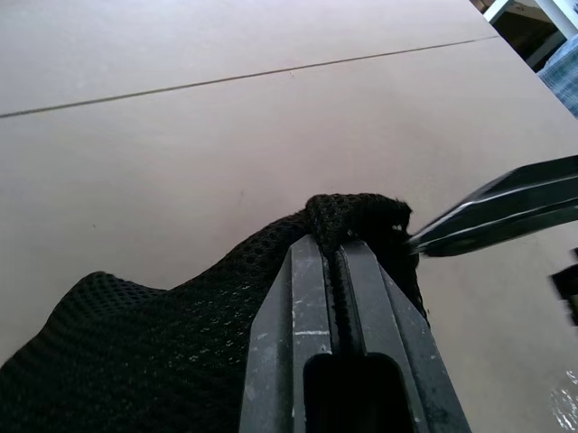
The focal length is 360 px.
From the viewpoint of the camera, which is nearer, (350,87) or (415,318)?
(415,318)

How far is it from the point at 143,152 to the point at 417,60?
313 millimetres

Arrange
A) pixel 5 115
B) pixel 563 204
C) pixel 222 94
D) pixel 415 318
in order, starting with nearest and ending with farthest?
pixel 415 318
pixel 563 204
pixel 5 115
pixel 222 94

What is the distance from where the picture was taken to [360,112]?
289mm

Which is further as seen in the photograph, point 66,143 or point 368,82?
point 368,82

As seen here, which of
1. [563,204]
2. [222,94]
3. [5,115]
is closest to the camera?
[563,204]

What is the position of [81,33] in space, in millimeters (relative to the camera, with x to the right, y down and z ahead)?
(-126, -111, 210)

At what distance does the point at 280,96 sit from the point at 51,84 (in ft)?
0.457

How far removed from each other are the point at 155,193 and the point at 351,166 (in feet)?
0.444

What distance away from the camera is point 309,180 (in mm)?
231

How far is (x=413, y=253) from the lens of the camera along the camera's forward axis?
0.103 m

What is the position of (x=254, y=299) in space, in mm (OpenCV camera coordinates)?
(-9, 19, 84)

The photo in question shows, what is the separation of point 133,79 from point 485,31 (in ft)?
1.690

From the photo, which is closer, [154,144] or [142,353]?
[142,353]

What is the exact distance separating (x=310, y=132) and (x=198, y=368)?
203 mm

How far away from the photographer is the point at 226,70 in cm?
24.7

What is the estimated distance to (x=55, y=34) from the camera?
0.202m

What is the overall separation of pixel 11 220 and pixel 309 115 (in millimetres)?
189

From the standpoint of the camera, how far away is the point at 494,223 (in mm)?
104

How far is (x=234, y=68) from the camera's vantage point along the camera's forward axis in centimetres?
25.2

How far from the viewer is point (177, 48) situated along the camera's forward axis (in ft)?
0.779

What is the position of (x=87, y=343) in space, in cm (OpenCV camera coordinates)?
(-5.4, 3.3, 9.2)

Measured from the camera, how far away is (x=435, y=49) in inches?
16.22
